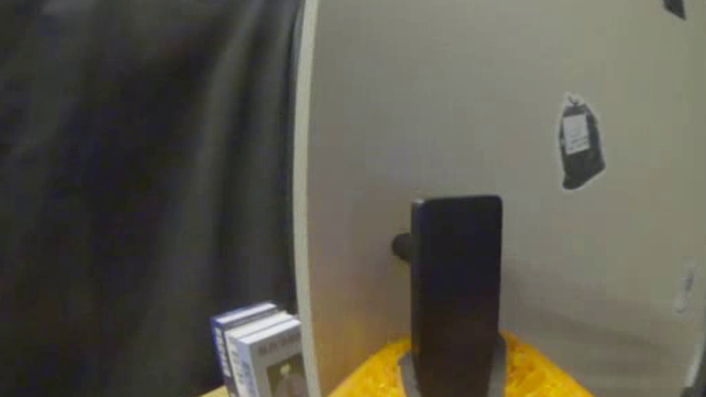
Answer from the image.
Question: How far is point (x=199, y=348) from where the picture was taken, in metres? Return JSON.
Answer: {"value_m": 0.94}

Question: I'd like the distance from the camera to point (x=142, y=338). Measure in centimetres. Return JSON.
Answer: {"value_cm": 84}

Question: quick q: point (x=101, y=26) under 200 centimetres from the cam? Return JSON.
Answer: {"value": true}

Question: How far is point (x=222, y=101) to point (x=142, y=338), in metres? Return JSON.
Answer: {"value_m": 0.63}

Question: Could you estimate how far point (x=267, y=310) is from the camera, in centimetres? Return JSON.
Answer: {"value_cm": 82}

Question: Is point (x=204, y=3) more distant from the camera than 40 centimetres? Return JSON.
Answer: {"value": true}

